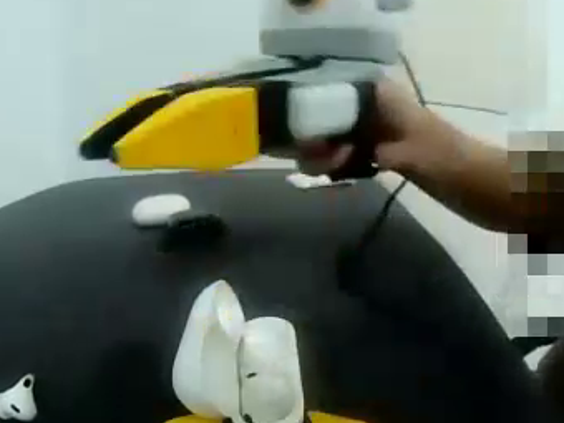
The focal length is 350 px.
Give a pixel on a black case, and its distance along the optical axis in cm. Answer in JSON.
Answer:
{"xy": [196, 226], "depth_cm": 33.2}

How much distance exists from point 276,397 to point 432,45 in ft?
2.53

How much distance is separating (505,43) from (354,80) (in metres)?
0.77

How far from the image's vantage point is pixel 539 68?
0.64 metres

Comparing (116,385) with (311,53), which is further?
(311,53)

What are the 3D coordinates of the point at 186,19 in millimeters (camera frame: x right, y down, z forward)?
(-198, -419, 656)

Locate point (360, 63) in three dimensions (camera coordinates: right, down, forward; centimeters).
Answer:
(3.9, -7.5, 16.3)

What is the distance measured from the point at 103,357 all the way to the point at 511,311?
0.98 meters

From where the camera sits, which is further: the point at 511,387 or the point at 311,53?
the point at 311,53

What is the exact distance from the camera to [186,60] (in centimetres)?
68.6

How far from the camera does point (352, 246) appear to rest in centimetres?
28.9

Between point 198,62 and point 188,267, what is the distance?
1.889 feet

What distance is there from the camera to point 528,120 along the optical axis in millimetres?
681

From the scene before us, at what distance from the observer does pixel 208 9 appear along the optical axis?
2.128 ft

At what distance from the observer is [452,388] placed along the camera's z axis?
0.408ft

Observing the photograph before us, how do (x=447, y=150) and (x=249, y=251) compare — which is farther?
(x=249, y=251)

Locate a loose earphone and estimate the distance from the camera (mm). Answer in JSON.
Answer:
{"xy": [14, 395], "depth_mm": 99}

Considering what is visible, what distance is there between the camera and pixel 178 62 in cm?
68.7

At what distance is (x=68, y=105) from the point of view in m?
0.71

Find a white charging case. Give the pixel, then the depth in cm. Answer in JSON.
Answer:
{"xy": [266, 384], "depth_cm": 9.5}
